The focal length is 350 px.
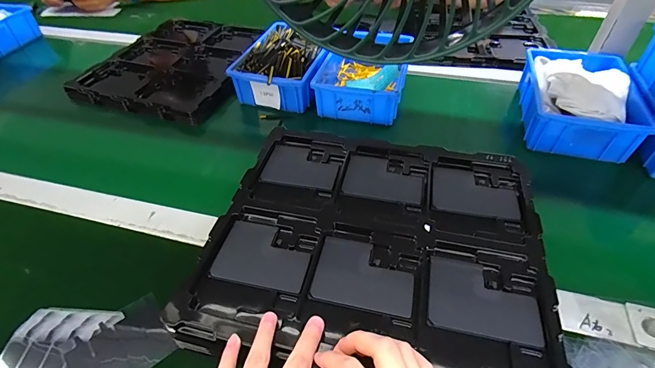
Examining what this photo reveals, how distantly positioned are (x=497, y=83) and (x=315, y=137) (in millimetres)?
383

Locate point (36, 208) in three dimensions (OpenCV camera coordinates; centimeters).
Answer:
(-36.8, 3.1, 44.6)

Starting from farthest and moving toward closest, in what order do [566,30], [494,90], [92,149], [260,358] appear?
[92,149]
[566,30]
[494,90]
[260,358]

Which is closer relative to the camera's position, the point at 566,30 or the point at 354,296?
the point at 354,296

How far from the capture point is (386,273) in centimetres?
32.9

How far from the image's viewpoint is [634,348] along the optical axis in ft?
1.022

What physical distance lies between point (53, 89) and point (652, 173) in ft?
3.896

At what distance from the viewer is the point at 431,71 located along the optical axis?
26.57 inches

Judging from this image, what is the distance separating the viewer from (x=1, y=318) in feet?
1.164

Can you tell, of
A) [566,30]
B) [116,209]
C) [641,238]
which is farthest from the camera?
[566,30]

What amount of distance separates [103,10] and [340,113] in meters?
0.794

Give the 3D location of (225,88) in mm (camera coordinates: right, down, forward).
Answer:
(-181, -170, 628)

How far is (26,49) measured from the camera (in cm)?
79.4

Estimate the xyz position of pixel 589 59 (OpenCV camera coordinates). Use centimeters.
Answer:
(43.0, -20.5, 57.9)

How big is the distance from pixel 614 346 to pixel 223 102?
61.5cm

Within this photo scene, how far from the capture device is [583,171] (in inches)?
19.83

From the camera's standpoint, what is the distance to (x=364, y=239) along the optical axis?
357mm

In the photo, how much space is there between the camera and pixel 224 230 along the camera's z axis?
36.6 centimetres

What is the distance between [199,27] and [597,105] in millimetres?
809

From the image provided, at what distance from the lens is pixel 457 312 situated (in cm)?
30.1

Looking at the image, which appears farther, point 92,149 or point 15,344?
point 92,149

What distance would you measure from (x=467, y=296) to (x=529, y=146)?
0.291 meters

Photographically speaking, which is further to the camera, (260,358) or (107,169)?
(107,169)
